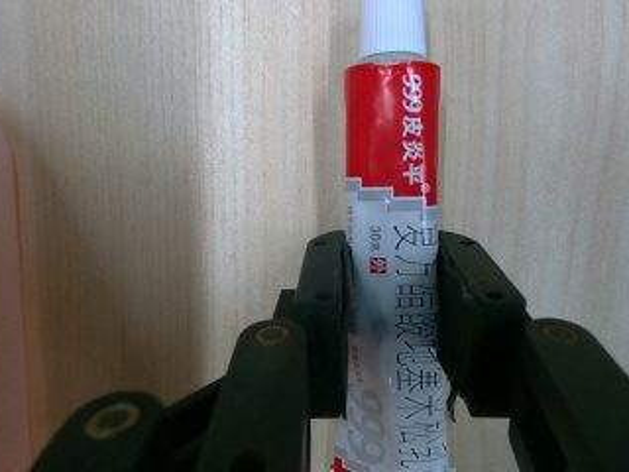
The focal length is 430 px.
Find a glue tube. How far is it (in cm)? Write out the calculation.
Location: (392, 437)
Edge pixels: (348, 236), (437, 236)
Size in the image = 437 - 348 = 89 px
Actual size ≈ 1.7 cm
Distance from the camera = focal length × actual size / size in the image = 430 × 1.7 / 89 = 8.2 cm
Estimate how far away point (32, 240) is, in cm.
10.7
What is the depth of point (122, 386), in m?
0.11
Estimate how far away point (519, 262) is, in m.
0.11
